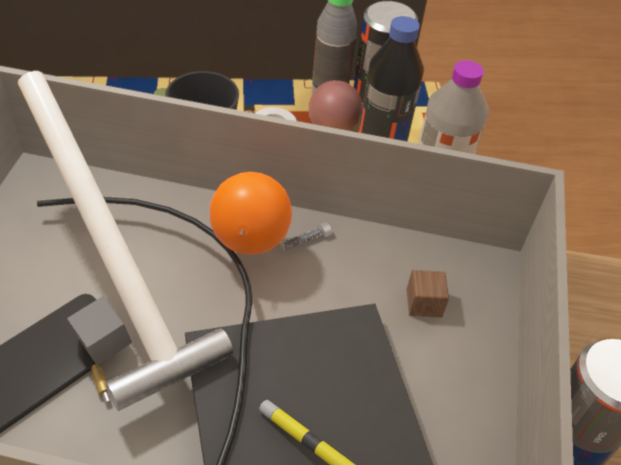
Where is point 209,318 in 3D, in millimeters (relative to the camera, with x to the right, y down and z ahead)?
(-100, 86, 719)

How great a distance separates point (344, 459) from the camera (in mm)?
577

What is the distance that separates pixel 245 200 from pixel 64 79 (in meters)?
0.251

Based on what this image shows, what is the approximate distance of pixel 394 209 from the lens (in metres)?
0.799

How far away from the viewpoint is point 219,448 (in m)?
0.603

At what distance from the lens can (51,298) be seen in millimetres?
721

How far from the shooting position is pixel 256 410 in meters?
0.628

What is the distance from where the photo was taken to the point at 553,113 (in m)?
1.995

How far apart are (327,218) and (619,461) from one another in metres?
0.375

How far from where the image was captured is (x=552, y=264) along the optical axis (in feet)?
2.168

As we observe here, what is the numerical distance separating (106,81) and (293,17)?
1.054 feet

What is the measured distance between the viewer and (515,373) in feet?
2.309

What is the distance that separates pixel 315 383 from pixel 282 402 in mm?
35

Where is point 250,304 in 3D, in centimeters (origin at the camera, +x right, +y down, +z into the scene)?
(-5.7, 6.8, 68.8)

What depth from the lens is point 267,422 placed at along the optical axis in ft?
2.040

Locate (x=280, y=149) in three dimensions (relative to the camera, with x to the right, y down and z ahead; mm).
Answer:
(-32, -87, 769)
